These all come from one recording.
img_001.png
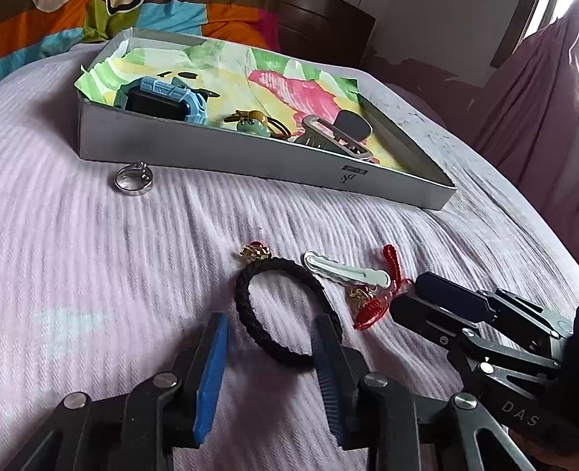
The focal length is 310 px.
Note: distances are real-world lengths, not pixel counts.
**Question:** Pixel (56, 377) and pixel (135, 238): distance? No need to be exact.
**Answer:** 66mm

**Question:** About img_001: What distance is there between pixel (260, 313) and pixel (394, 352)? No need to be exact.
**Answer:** 79mm

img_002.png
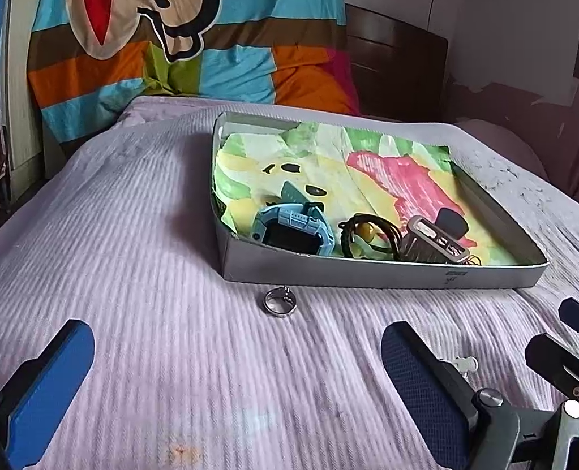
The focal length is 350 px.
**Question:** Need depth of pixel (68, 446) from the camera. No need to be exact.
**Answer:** 90mm

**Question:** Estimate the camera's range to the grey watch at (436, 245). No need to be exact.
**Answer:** 267mm

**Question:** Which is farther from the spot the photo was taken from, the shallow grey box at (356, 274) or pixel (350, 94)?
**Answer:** Pixel (350, 94)

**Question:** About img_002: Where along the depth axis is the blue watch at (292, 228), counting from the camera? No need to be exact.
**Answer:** 219mm

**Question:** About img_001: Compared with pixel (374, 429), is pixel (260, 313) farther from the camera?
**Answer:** Yes

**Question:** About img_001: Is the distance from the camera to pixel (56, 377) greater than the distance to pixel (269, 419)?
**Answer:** No

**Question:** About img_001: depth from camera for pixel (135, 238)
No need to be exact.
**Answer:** 114mm

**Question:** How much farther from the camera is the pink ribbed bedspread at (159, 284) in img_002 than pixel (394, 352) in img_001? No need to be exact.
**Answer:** 26mm

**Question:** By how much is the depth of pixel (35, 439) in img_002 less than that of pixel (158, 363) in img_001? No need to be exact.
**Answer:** 26mm

